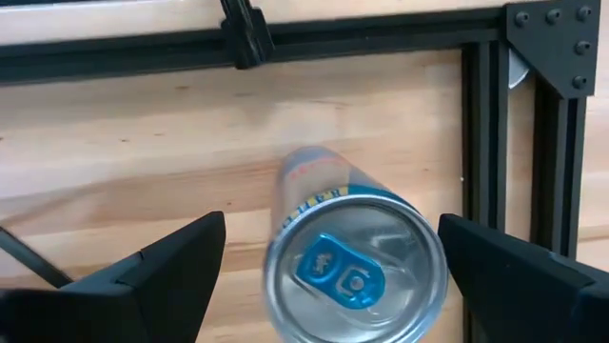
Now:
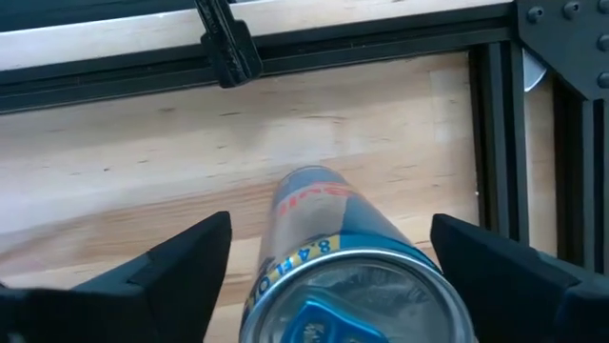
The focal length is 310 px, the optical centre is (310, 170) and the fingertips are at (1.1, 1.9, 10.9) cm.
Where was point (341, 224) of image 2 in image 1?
[348, 181]
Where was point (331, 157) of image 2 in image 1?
[332, 139]
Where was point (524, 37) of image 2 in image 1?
[511, 39]
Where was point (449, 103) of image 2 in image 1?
[441, 96]
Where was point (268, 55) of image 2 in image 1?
[281, 42]
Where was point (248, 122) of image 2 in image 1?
[258, 103]
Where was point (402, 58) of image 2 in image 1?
[401, 52]
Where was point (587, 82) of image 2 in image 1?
[564, 82]
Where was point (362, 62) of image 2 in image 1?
[365, 53]
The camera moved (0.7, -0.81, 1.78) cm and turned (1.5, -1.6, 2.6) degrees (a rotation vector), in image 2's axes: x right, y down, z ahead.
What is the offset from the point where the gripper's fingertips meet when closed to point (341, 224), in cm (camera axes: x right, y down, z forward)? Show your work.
In image 1: (348, 181)
Lens distortion: small
With the camera's turn undone = (348, 181) rotated by (-1.5, 1.6, -2.6) degrees = (358, 187)
Disparity in y = 187 - 224 = -37 px
Pixels from centre = 187 - 170 = 17 px
Depth = (focal length × move down - pixels from centre × move ahead) / disparity = (310 × (-0.81) - 17 × 1.78) / (-37) = (-251.1 - 30.26) / (-37) = -281.36 / (-37) = 7.6 cm
Right of the camera = (x - centre x) × depth / focal length = (341 - 310) × 7.6 / 310 = 0.8 cm
Down from the camera = (y - centre y) × depth / focal length = (224 - 170) × 7.6 / 310 = 1.3 cm
From the fingertips = (right, down, depth) - fingertips = (0.8, 1.3, 7.6) - (1.1, 1.9, 10.9) = (-0.3, -0.6, -3.3) cm
Would closing now pinch that exact spot? maybe
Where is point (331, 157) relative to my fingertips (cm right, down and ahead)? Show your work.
In image 1: (332, 139)
Lens distortion: small
With the camera's turn undone = (332, 139) rotated by (-1.5, 1.6, -2.6) degrees = (339, 146)
Disparity in y = 146 - 157 = -11 px
Pixels from centre = 146 - 170 = -24 px
Depth = (focal length × move down - pixels from centre × move ahead) / disparity = (310 × (-0.81) - (-24) × 1.78) / (-11) = (-251.1 - (-42.72)) / (-11) = -208.38 / (-11) = 18.9 cm
Right of the camera = (x - centre x) × depth / focal length = (331 - 310) × 18.9 / 310 = 1.3 cm
Down from the camera = (y - centre y) × depth / focal length = (157 - 170) × 18.9 / 310 = -0.8 cm
From the fingertips = (right, down, depth) - fingertips = (1.3, -0.8, 18.9) - (1.1, 1.9, 10.9) = (0.2, -2.7, 8.0) cm
Would closing now pinch that exact spot? no
